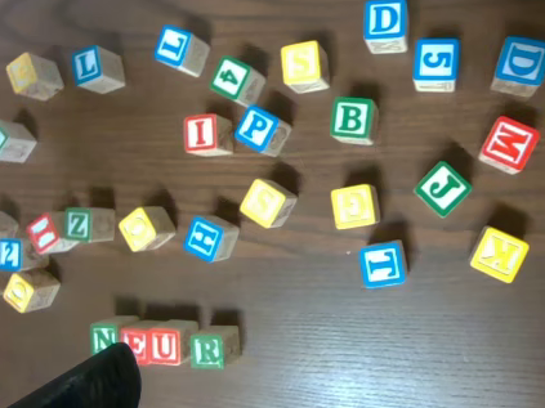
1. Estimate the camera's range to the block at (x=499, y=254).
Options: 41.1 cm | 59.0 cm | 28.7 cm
28.7 cm
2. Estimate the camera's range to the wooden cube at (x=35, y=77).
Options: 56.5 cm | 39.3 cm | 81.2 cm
39.3 cm
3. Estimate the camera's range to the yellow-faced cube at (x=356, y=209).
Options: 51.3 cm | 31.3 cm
31.3 cm
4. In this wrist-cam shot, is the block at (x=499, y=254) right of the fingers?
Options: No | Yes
Yes
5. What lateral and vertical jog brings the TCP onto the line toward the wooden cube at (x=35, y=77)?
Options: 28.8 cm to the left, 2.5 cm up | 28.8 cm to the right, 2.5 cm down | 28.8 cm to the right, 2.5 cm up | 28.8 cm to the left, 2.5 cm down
28.8 cm to the left, 2.5 cm up
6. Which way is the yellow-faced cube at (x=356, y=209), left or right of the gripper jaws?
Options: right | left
right
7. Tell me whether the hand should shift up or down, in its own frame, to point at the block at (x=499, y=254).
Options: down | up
down
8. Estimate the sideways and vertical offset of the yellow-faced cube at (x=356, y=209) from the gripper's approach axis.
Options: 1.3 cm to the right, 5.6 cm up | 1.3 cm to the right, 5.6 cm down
1.3 cm to the right, 5.6 cm down
